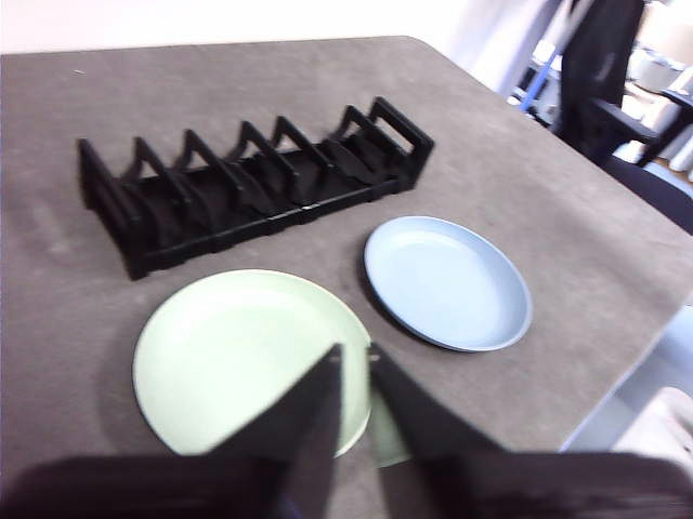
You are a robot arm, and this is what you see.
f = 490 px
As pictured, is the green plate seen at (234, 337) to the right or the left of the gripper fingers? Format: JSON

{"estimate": "left"}

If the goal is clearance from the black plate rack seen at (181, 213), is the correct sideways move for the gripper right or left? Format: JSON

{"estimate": "right"}

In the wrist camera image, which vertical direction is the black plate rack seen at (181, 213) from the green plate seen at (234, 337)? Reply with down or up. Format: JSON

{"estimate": "up"}

